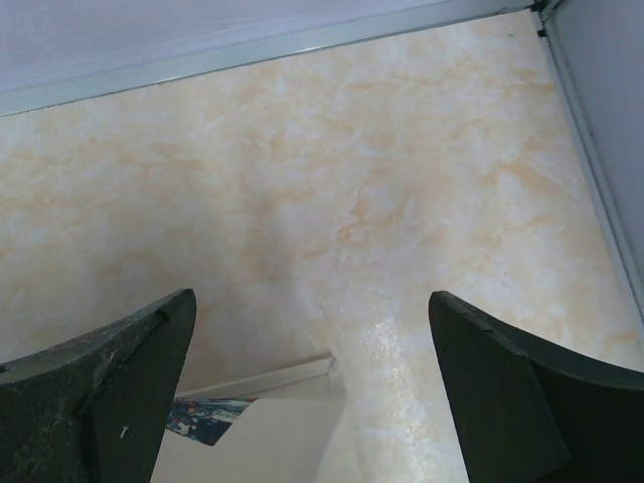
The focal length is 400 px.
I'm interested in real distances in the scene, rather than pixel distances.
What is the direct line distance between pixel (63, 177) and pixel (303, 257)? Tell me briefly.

Pixel (63, 177) and pixel (303, 257) sit about 22.1 cm from each other.

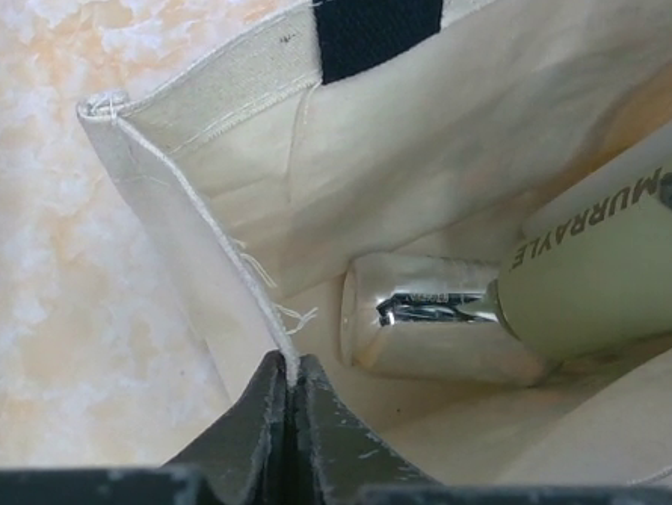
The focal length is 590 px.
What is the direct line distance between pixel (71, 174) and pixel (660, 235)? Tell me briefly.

Pixel (71, 174) and pixel (660, 235) sit about 33.7 cm from each other.

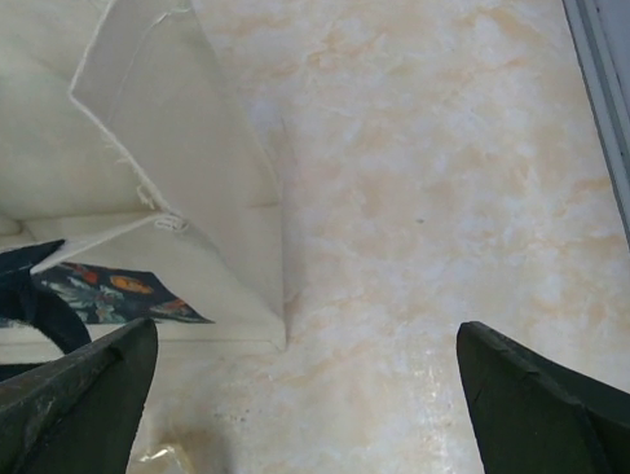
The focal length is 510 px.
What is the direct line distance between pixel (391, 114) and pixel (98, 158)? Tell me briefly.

Pixel (391, 114) and pixel (98, 158) sit about 24.7 cm from each other.

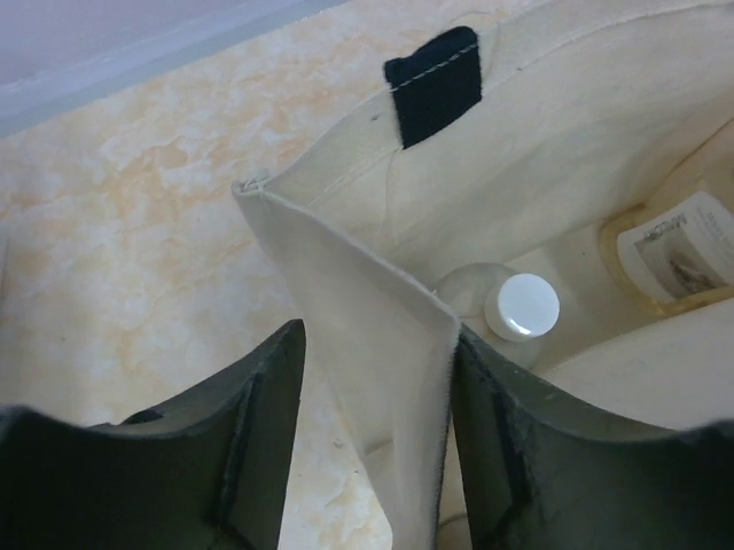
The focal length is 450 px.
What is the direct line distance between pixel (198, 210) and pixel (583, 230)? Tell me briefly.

Pixel (198, 210) and pixel (583, 230) sit about 33.6 cm from each other.

